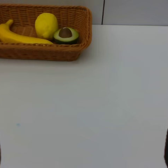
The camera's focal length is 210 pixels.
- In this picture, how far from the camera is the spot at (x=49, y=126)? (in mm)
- 413 mm
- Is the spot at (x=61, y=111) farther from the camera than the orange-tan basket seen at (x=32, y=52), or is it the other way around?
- The orange-tan basket seen at (x=32, y=52)
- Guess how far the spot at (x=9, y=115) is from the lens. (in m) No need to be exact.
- 0.43 m
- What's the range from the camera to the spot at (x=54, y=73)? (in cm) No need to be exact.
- 52 cm
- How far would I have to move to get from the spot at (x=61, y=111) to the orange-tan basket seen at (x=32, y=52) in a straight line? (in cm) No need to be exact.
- 17 cm
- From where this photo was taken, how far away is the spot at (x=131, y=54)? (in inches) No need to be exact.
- 23 in
